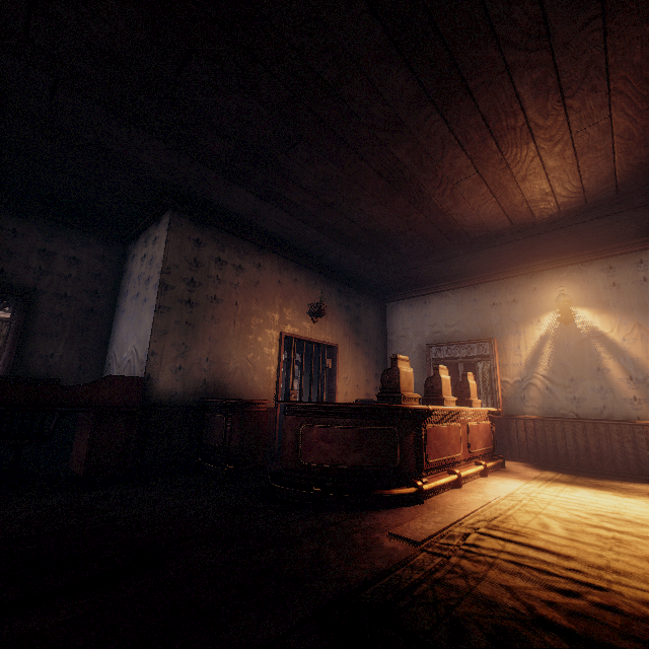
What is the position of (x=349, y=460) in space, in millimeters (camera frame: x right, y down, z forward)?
(252, 1386, 3297)

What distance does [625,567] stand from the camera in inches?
80.1

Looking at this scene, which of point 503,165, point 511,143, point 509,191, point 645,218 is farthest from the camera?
point 645,218

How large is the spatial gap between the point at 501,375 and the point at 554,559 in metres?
5.20

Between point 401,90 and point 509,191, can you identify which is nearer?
point 401,90

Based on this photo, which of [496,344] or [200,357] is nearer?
[200,357]

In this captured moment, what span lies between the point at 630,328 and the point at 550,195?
2.97 meters

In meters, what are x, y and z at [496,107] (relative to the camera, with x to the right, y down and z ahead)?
(1.75, -2.20, 3.30)

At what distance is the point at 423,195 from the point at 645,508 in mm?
4422

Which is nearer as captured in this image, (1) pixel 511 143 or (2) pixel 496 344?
(1) pixel 511 143

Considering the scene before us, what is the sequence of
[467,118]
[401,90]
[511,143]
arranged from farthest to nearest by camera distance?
[511,143] → [467,118] → [401,90]

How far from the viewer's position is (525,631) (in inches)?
55.7

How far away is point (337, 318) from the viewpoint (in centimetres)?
742

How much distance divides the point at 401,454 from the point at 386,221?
3.68 metres

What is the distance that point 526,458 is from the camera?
618cm

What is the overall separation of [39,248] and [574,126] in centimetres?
753

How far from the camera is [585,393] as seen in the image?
5.82m

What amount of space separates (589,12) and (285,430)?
448 cm

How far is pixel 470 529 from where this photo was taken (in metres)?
2.59

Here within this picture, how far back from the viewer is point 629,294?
568 cm

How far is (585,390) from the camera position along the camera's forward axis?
5.82 m

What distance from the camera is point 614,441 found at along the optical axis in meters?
5.42

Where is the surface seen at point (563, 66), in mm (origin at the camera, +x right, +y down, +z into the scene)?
(2117, -2288, 2877)
